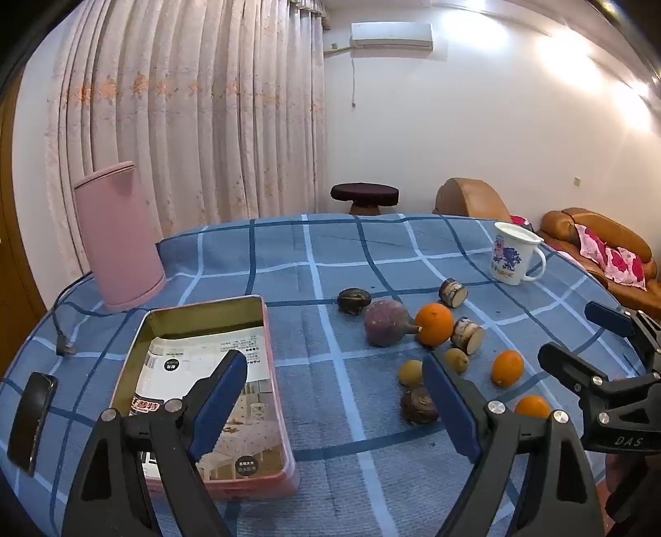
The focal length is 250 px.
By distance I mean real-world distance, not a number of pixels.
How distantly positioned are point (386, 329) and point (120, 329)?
0.368 meters

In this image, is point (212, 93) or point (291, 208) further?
point (291, 208)

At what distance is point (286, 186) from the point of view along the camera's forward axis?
1951 mm

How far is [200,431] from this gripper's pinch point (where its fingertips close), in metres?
0.080

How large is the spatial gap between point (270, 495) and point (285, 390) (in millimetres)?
107

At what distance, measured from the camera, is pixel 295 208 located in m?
2.155

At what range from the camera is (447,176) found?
2.252m

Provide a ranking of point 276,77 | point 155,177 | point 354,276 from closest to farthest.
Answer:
point 354,276
point 155,177
point 276,77

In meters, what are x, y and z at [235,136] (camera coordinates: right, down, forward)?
(-0.550, -0.838, 1.182)

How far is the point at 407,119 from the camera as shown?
208.4 cm

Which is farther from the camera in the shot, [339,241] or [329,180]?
[329,180]

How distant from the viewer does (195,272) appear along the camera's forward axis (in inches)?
16.48

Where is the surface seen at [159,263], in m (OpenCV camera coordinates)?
(-0.310, -0.039, 0.377)

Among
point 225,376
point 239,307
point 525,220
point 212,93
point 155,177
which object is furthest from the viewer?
point 525,220

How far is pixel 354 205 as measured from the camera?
220.7cm

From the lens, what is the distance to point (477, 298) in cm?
34.8

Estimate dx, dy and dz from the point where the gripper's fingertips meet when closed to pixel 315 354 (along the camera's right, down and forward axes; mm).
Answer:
(-18, 39, 130)

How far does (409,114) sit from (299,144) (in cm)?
116.4

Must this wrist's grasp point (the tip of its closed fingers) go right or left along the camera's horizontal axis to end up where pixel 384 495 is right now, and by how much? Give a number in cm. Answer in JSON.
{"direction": "right", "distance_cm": 3.7}

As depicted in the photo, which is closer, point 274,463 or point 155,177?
point 274,463

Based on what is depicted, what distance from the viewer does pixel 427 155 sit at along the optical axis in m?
2.219

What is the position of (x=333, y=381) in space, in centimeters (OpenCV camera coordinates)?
(0.1, 9.2, 22.9)

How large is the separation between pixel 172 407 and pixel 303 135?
236.7 centimetres

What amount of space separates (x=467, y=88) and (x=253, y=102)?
2049 millimetres

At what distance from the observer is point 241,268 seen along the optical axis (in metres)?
0.427

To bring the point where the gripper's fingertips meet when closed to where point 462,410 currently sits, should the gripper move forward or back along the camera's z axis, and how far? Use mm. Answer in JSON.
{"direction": "back", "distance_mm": 59}

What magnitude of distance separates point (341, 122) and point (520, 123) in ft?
6.309
